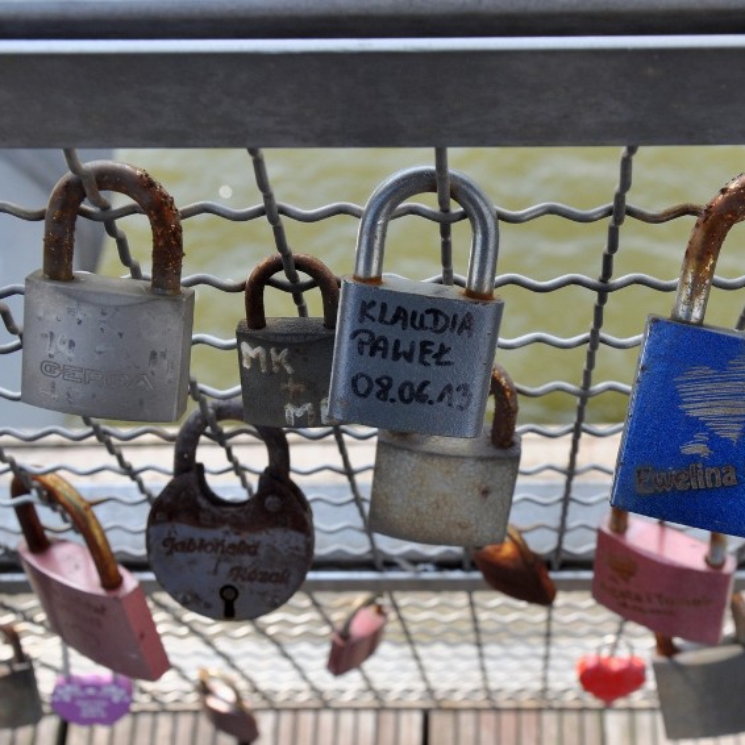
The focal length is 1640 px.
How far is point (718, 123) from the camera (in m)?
0.370
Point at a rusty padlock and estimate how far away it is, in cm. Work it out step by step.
Location: (108, 313)
Edges: (105, 416), (113, 163)
Span in pixels = √((113 - 105)² + (416 - 163)²) = 253 px
Actual span ≈ 6.3 cm
Distance from the camera = focal length × actual span / span in pixels = 1640 × 6.3 / 253 = 40.8 cm
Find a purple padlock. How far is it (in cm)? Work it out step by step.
Location: (92, 698)
Edges: (51, 699), (132, 695)
Span in pixels = √((132 - 51)² + (699 - 695)²) = 81 px
Actual span ≈ 3.5 cm
Distance from the camera = focal length × actual span / span in pixels = 1640 × 3.5 / 81 = 70.9 cm
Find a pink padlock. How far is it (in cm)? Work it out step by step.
Location: (88, 587)
Edges: (20, 479), (146, 679)
Span in pixels = √((146 - 20)² + (679 - 479)²) = 236 px
Actual span ≈ 7.8 cm
Distance from the camera = focal length × actual span / span in pixels = 1640 × 7.8 / 236 = 54.2 cm
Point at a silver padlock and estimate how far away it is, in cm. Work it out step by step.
Location: (417, 327)
Edges: (404, 429), (433, 171)
Span in pixels = √((433 - 404)² + (429 - 171)²) = 260 px
Actual span ≈ 6.2 cm
Distance from the camera = focal length × actual span / span in pixels = 1640 × 6.2 / 260 = 39.1 cm
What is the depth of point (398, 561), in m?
0.619
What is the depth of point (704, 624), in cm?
54.5
